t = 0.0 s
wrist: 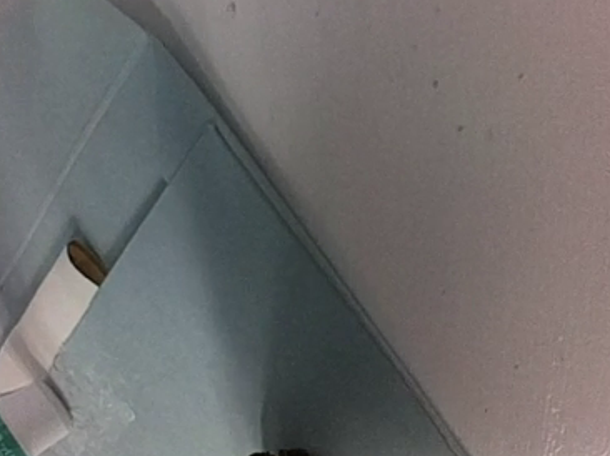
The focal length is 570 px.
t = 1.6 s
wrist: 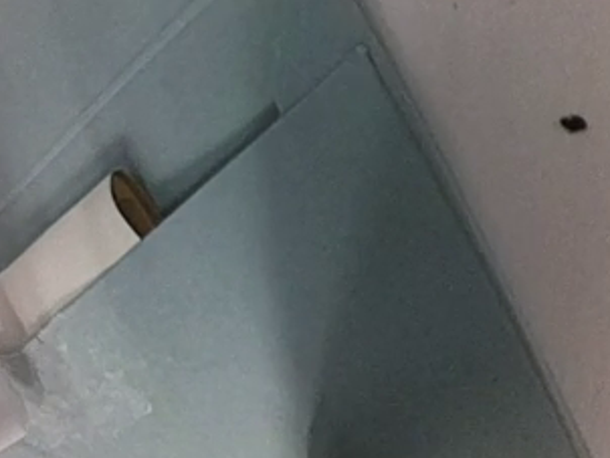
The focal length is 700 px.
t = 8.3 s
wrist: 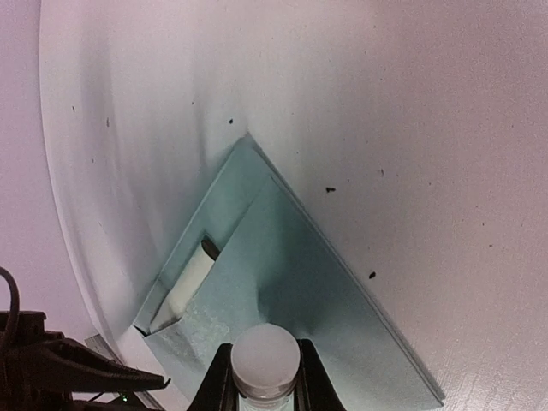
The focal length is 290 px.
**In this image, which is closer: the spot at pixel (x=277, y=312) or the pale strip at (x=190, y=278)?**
spot at pixel (x=277, y=312)

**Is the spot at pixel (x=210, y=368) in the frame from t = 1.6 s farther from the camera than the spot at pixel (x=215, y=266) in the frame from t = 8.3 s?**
No

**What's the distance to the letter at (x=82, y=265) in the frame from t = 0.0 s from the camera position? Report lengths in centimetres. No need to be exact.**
11

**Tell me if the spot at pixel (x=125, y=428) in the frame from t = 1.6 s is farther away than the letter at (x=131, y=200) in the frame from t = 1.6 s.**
Yes

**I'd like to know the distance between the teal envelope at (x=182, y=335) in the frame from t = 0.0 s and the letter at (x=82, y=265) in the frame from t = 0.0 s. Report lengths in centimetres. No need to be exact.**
3

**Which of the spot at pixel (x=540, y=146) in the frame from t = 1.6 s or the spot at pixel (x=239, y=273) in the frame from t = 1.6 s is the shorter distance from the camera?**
spot at pixel (x=540, y=146) in the frame from t = 1.6 s

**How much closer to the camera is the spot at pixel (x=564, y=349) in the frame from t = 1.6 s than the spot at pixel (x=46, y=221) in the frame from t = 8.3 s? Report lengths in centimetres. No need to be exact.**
38

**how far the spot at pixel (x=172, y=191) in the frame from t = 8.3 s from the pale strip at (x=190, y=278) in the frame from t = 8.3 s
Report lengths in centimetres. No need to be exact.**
5

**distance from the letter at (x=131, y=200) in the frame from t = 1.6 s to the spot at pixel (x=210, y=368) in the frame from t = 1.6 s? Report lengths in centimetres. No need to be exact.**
3

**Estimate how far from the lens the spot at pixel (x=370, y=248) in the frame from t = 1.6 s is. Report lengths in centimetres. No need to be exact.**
8

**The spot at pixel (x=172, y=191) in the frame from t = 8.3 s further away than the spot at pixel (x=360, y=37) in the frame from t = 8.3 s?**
Yes

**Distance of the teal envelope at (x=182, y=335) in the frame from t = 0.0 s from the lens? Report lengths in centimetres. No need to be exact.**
10

